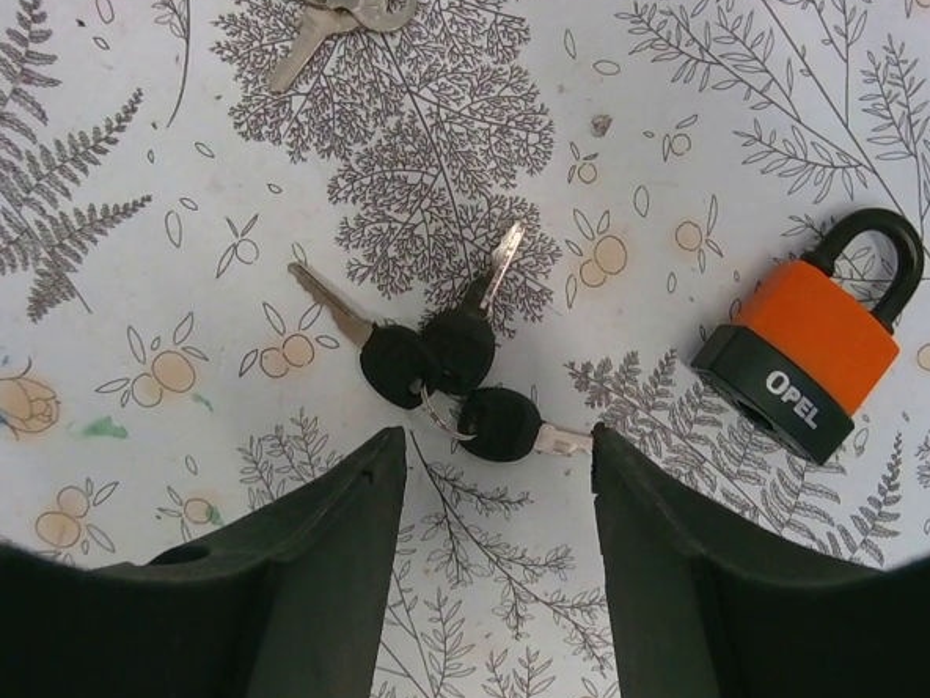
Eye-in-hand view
If a tape measure were stretched from the padlock to the key at 505,420, which way would it unroll in the image, left or right? left
With left and right reversed by mistake, which of the padlock or the key at 505,420 would be picked as 'the one on the right'? the key
